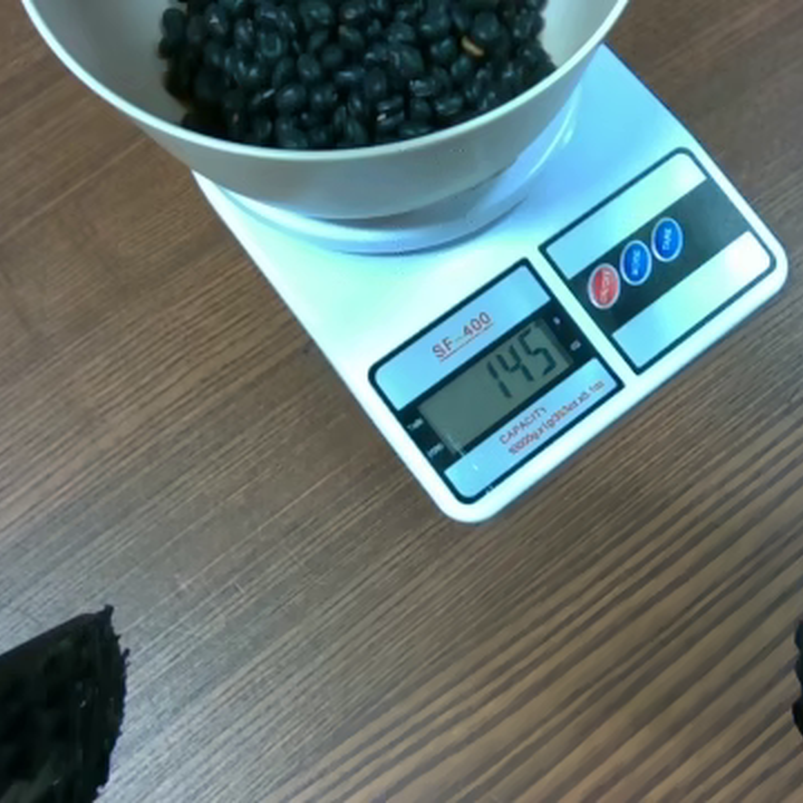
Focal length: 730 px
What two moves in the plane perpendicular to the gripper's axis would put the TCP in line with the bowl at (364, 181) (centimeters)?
Left: 2.8 centimeters; up: 4.3 centimeters

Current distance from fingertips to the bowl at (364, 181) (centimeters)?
12.6 centimeters

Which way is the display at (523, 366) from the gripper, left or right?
Right

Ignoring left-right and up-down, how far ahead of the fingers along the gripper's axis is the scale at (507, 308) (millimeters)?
163 millimeters

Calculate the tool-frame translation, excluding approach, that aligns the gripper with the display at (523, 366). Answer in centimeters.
Right: 1.6 centimeters; down: 2.3 centimeters

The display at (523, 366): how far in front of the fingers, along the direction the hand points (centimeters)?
15.2 centimeters

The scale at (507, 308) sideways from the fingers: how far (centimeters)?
Right: 1.0 centimeters

